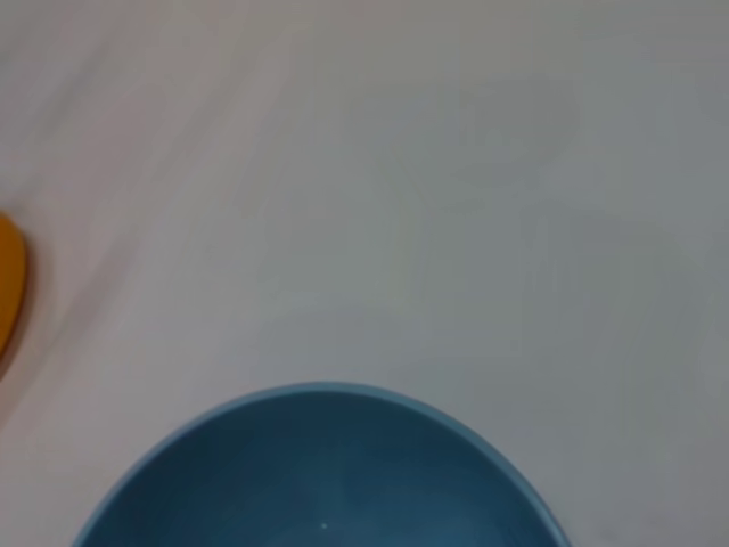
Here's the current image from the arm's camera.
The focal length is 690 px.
[INFO] the point at (196, 26) or the point at (375, 298) farther away: point at (196, 26)
[INFO] the banana at (10, 285) z distance from camera (cm): 33.3
[INFO] the point at (188, 223) observed depth (cm): 33.8
[INFO] depth to the point at (554, 145) (cm): 30.7
[INFO] sensor-to-point at (425, 99) distance (cm): 34.0
[INFO] the point at (85, 370) depth from viewpoint (cm): 30.8
[INFO] the point at (496, 43) depth from viewpoint (cm): 34.7
